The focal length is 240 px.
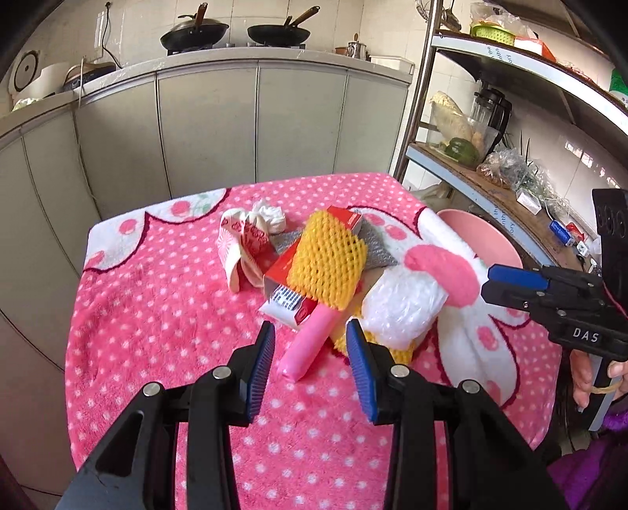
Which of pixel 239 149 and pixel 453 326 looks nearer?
pixel 453 326

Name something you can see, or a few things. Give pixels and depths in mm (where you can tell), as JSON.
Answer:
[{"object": "pink tube", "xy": [309, 346], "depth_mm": 172}, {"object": "yellow foam net", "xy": [327, 260]}, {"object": "white plastic bag", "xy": [400, 308], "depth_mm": 158}, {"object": "metal shelf rack", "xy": [490, 188], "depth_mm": 465}, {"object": "grey foil wrapper", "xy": [376, 244], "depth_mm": 283}, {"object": "pink dotted blanket", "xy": [156, 314], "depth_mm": 187}]

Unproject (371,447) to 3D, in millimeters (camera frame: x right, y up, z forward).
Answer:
(41, -126, 132)

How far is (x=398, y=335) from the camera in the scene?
0.156 metres

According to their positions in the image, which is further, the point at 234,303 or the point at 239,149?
the point at 239,149

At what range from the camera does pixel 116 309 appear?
178 mm

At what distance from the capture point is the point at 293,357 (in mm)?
163

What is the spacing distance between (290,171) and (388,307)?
1052 millimetres

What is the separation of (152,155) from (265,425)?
1.020 metres

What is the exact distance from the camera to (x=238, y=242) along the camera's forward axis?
0.198 m

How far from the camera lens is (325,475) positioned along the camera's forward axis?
0.115 m

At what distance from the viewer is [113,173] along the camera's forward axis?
0.692m

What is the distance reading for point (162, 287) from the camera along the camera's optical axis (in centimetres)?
20.9

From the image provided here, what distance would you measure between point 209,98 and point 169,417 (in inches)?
39.24

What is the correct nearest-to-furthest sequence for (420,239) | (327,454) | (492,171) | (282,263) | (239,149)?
(327,454) < (282,263) < (420,239) < (492,171) < (239,149)

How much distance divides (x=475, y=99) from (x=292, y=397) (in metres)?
0.977

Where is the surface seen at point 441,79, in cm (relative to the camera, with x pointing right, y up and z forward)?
(60.2, 87.0, 74.9)

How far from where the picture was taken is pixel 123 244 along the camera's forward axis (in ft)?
0.772
